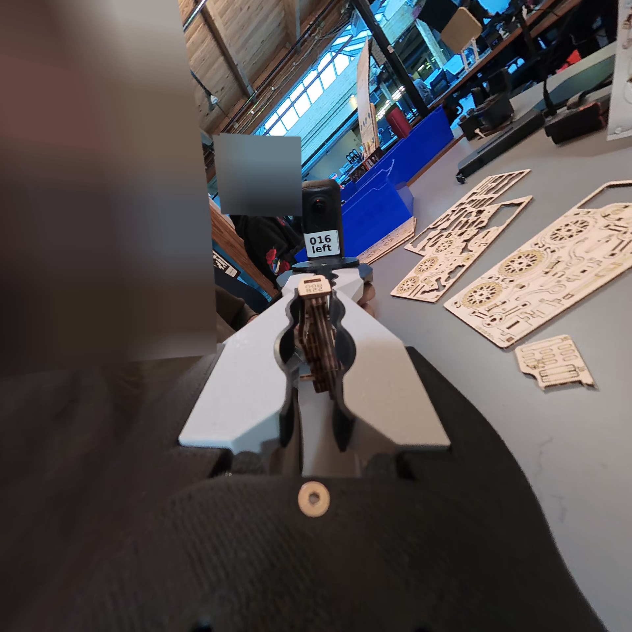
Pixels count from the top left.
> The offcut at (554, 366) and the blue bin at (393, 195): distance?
0.46 m
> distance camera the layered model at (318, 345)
0.15 m
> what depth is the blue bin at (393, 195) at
0.53 m
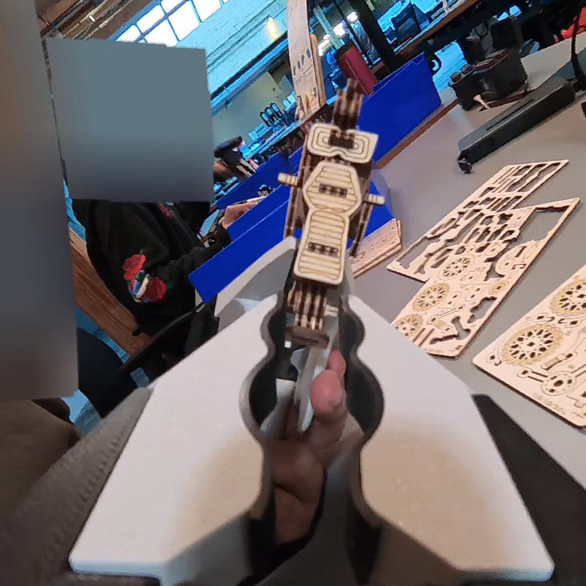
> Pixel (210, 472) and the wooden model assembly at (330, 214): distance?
0.09 m
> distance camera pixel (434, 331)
0.34 m
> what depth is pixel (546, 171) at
0.44 m
